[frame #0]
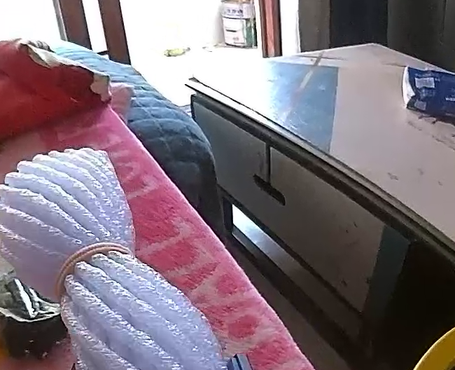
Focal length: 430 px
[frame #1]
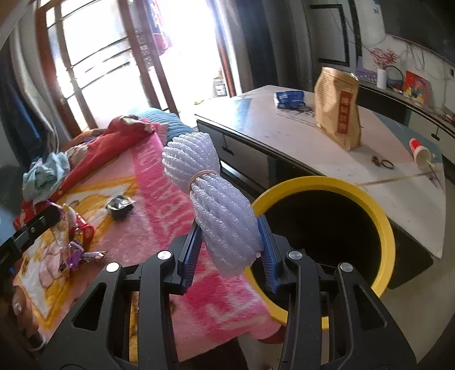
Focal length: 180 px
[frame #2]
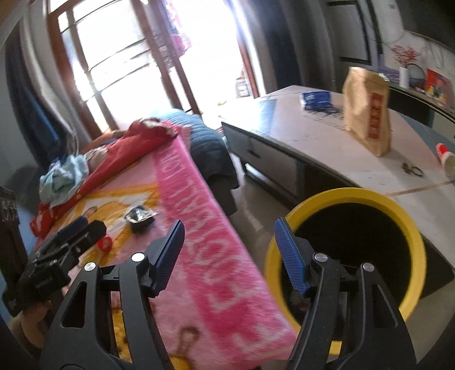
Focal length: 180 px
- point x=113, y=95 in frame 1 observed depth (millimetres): 1219
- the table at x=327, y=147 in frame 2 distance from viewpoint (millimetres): 496
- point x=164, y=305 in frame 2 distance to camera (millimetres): 160
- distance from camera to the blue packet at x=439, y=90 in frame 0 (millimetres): 812
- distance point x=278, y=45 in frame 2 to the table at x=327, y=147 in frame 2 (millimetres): 1478
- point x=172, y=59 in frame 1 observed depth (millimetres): 1826
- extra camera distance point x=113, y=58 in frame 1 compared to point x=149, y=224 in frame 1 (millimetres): 777
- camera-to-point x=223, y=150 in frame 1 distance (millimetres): 931
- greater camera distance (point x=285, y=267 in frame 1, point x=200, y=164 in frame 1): point x=200, y=164 in frame 1
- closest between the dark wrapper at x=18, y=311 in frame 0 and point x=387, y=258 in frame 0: dark wrapper at x=18, y=311 in frame 0
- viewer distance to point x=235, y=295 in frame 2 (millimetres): 156
